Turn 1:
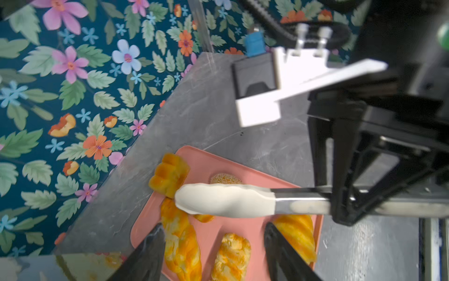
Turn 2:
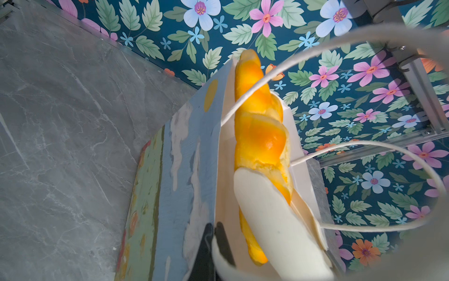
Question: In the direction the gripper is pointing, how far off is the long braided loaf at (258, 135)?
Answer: ~3.1 cm

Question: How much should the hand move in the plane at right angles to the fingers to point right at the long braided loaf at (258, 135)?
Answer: 2.9 cm to the right, then 4.5 cm up

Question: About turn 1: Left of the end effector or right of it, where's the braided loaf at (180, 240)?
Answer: Left

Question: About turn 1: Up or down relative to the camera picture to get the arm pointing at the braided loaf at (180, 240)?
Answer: Down

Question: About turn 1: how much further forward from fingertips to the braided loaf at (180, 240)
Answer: ~14.6 cm

